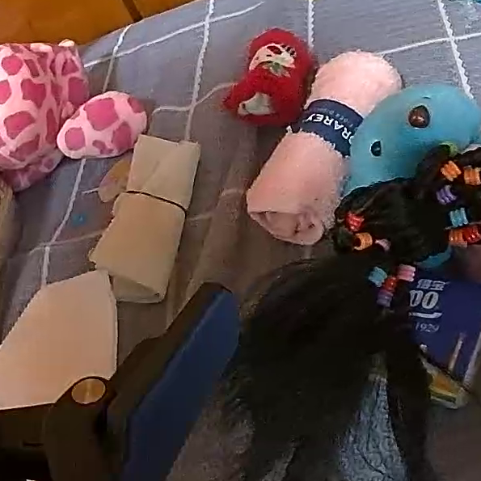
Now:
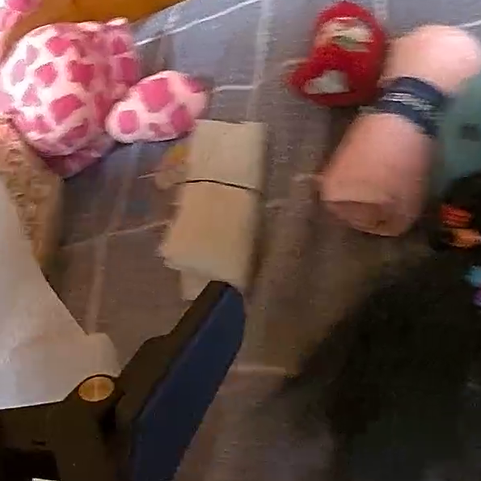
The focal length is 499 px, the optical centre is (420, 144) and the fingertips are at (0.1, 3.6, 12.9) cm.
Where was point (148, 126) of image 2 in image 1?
[93, 143]
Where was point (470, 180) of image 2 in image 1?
[368, 191]
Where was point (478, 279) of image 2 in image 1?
[380, 280]
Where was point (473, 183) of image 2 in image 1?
[371, 193]
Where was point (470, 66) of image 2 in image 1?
[387, 90]
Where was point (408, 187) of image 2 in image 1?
[323, 199]
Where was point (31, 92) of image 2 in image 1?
out of view
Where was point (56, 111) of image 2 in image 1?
[10, 126]
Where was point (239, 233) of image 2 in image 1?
[167, 243]
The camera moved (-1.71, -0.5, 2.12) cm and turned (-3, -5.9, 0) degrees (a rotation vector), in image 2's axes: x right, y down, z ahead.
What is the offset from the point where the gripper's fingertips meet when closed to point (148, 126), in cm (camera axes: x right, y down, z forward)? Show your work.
Match in image 1: (93, 143)
Lens distortion: too large to triangulate
Estimated depth ≈ 28.8 cm
Right of the camera ≈ -17.6 cm
Down from the camera ≈ -1.2 cm
From the fingertips = (right, down, depth) - fingertips = (-17.6, -1.2, 28.8) - (0.1, 3.6, 12.9) = (-17.7, -4.8, 15.9) cm
Would the fingertips close on that exact spot? no
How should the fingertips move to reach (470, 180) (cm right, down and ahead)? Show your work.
Match in image 1: (368, 191)
Lens distortion: small
With the camera's turn undone = (368, 191) rotated by (3, 5.9, 0) degrees = (420, 165)
Shift in x = 420 - 470 = -50 px
Pixels from centre = 420 - 420 = 0 px
Depth = (focal length * move right - pixels from centre * move ahead) / shift = (499 * (-1.71) - 0 * 2.12) / (-50) = (-853.29 - 0) / (-50) = -853.29 / (-50) = 17.1 cm
Right of the camera = (x - centre x) * depth / focal length = (470 - 420) * 17.1 / 499 = 1.7 cm
Down from the camera = (y - centre y) * depth / focal length = (180 - 144) * 17.1 / 499 = 1.2 cm
From the fingertips = (right, down, depth) - fingertips = (1.7, 1.2, 17.1) - (0.1, 3.6, 12.9) = (1.6, -2.4, 4.2) cm
Would the fingertips close on that exact spot? no
